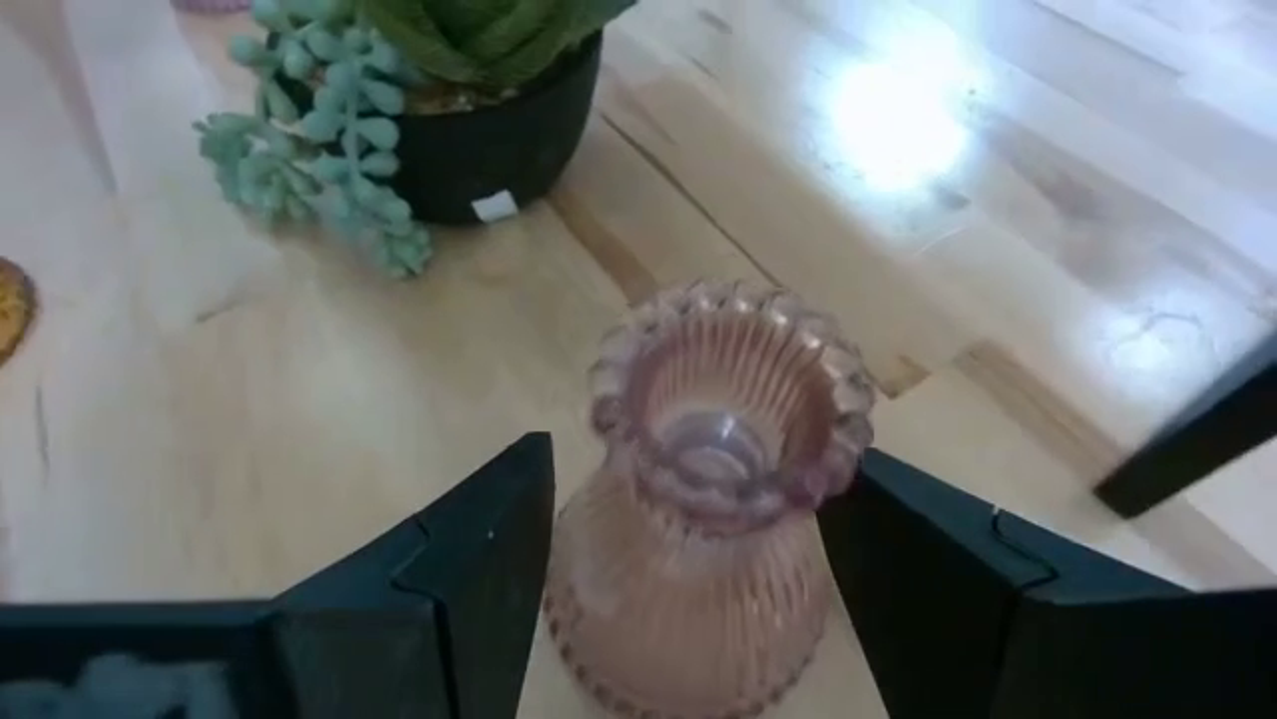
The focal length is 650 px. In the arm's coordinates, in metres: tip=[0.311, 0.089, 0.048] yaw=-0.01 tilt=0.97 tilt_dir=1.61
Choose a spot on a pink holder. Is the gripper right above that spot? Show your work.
Pink holder: at (703, 502)
Going straight down, the gripper lands at: (698, 465)
Gap right in the picture: about -0.001 m
Gap up in the picture: about -0.015 m
Picture right, in the arm's axes = (cos(yaw), sin(yaw)) = (cos(-0.01), sin(-0.01)) = (1.000, -0.010)
Picture up, in the arm's axes = (-sin(yaw), cos(yaw)) = (0.010, 1.000)
Move = gap right * picture right + gap up * picture up = -0.001 * (1.000, -0.010) + (-0.015) * (0.010, 1.000) = (-0.001, -0.015) m
Goal = tip + move = (0.311, 0.089) + (-0.001, -0.015) = (0.310, 0.074) m
Distance to move = sqrt((-0.001)^2 + (-0.015)^2) = 0.015 m
Lined up (within 0.02 m)? 0.015 < 0.02, so yes
